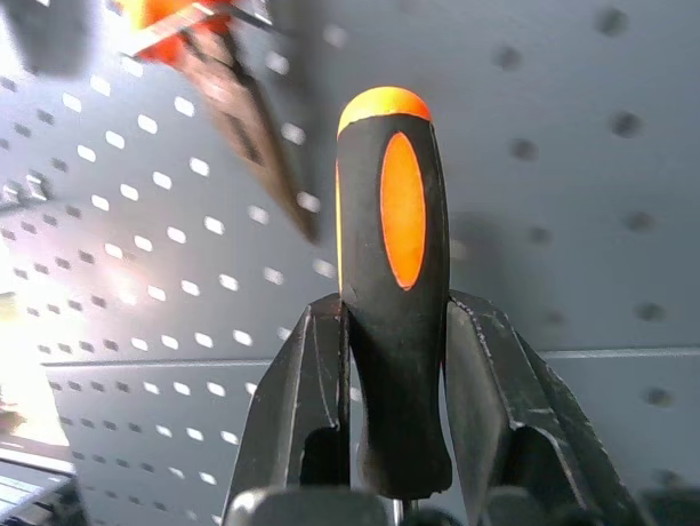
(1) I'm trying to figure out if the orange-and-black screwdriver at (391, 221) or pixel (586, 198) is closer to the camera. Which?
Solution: orange-and-black screwdriver at (391, 221)
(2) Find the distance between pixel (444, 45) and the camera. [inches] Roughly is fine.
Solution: 5
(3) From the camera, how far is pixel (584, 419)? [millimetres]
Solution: 65
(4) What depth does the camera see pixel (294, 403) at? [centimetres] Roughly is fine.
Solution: 7
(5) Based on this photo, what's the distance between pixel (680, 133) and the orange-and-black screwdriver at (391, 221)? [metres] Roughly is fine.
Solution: 0.09
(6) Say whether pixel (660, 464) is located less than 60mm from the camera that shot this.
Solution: no
